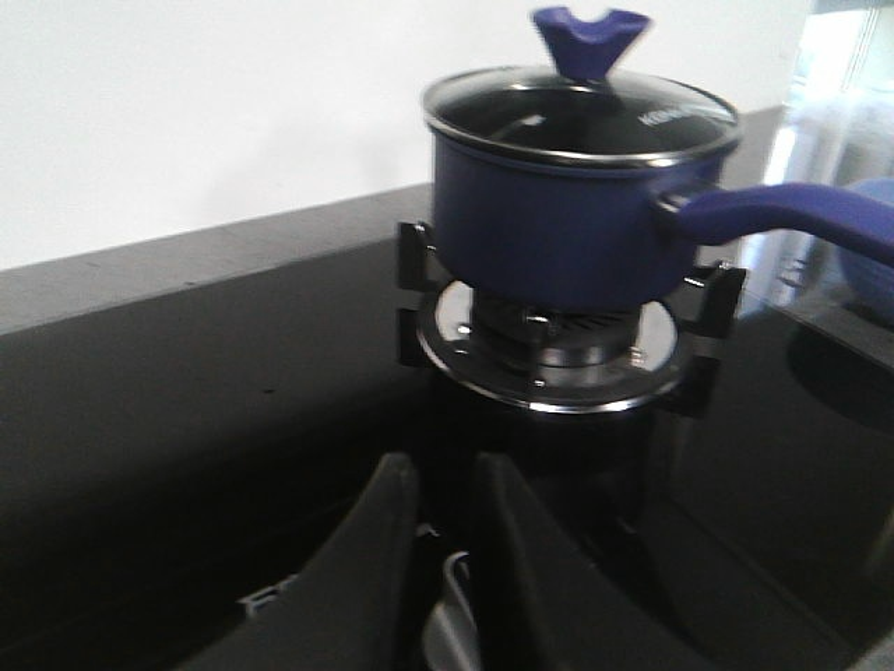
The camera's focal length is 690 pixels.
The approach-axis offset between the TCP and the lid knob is 25.4 cm.
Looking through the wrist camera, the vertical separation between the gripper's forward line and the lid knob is 7.2 cm up.
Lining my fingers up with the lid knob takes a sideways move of 6.9 cm right.
